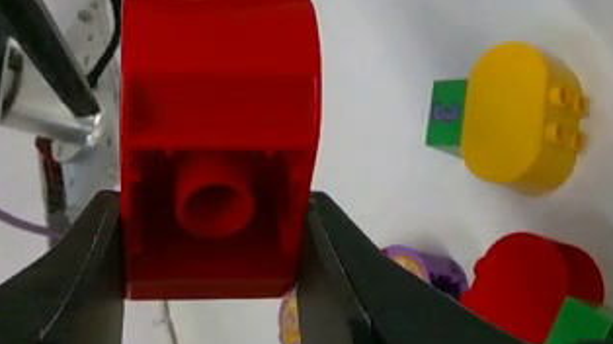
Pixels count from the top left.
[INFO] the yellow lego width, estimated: 4.8 cm
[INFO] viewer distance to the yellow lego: 32.0 cm
